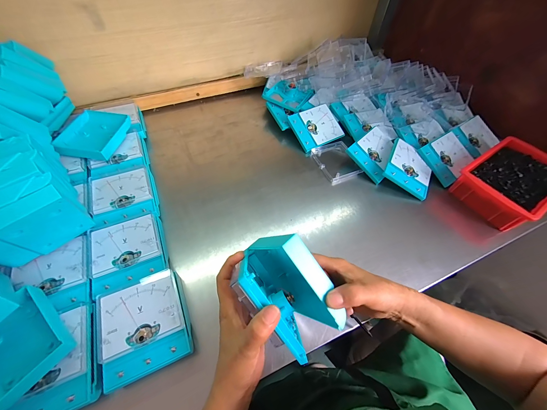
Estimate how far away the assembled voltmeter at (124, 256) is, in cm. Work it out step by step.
Edge pixels: (89, 267), (166, 244)
True size: about 12.8 cm
Apparent size = sqrt((166 - 89)^2 + (267 - 244)^2) = 80 px
Focal length: about 230 px
Depth = focal length * true size / apparent size = 230 * 12.8 / 80 = 36.8 cm
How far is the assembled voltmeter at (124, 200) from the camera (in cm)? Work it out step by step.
Edge pixels: (88, 202), (157, 190)
True size: about 12.9 cm
Apparent size = sqrt((157 - 88)^2 + (202 - 190)^2) = 70 px
Depth = focal length * true size / apparent size = 230 * 12.9 / 70 = 42.4 cm
